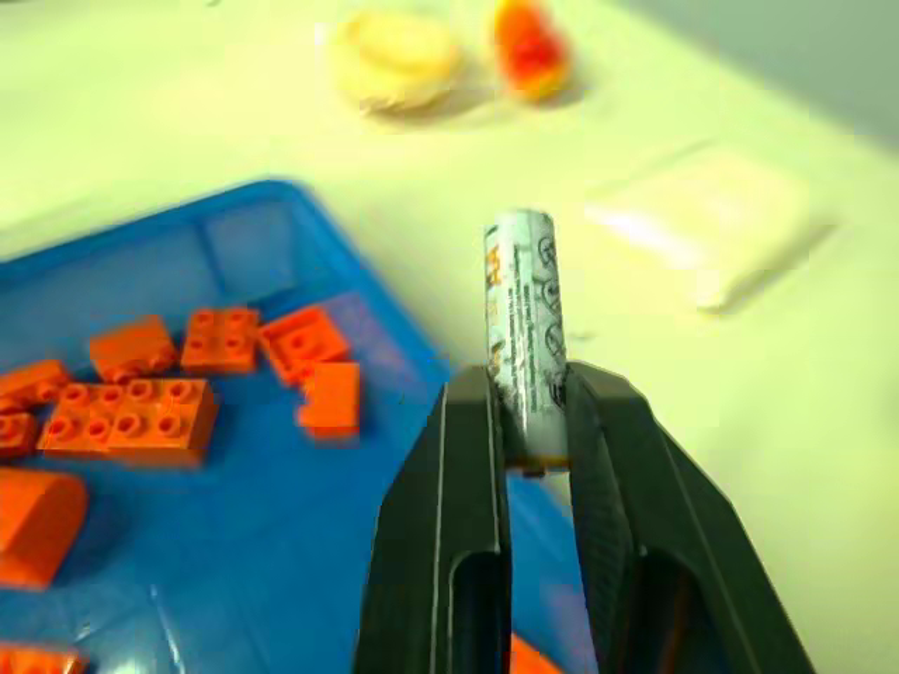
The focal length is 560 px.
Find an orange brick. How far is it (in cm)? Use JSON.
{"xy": [219, 344], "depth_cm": 24.9}
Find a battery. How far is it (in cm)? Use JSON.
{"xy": [526, 337], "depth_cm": 9.9}
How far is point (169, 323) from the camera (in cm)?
25.5
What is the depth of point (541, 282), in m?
0.10
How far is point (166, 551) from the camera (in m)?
0.20
